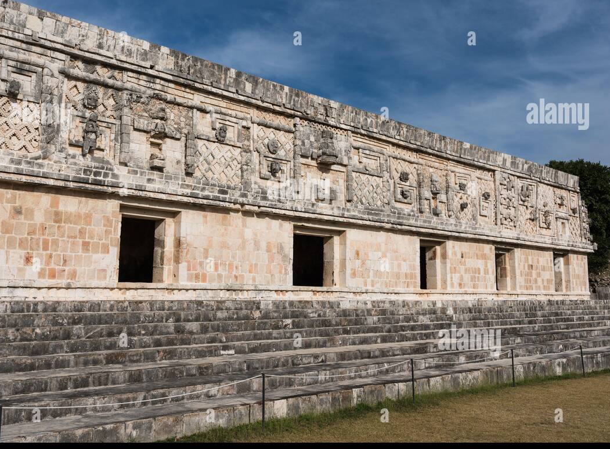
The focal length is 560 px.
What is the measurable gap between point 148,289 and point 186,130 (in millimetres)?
3050

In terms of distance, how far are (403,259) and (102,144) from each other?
807 cm

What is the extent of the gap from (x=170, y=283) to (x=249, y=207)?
230 centimetres

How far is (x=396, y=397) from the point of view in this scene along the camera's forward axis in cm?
643

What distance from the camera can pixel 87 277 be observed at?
8.92m

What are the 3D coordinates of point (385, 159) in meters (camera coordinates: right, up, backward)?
(2.06, 1.65, -14.36)

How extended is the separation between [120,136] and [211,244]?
256cm

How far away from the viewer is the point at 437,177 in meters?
15.9

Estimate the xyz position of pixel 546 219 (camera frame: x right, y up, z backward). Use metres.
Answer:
(8.49, 0.18, -19.90)

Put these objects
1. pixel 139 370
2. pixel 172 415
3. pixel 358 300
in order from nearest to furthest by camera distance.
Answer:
pixel 172 415, pixel 139 370, pixel 358 300

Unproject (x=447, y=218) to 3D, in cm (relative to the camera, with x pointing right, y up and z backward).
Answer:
(402, 16, -1591)

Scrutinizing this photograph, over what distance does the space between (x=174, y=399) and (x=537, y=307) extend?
41.6 feet

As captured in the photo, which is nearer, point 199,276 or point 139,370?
point 139,370

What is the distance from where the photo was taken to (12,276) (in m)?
8.07

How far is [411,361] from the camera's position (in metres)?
6.44

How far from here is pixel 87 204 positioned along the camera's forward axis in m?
9.05

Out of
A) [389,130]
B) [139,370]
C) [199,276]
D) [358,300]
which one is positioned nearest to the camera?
[139,370]

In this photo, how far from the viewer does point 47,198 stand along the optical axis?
861 cm

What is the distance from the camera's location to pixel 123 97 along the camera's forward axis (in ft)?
31.7

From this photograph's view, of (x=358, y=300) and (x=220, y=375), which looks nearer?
(x=220, y=375)

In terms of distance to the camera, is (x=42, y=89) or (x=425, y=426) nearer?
(x=425, y=426)

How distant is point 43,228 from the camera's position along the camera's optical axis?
27.9 feet
